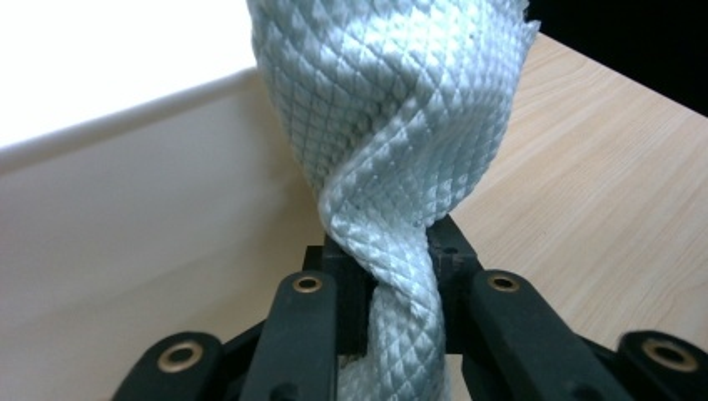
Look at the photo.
In this picture, how far from the camera is the spot at <605, 91>? Measure in millimetres.
Looks like 336 mm.
Between the spot at <121, 350> and the twisted pale green cloth at <393, 126>, what's the distance? Measure in millimetres.
roughly 172 mm
Identify whichever of the spot at <496, 351> and the spot at <257, 228> lies farther from the camera.
It's the spot at <257, 228>.
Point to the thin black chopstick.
This image doesn't seem to have a thin black chopstick in it.
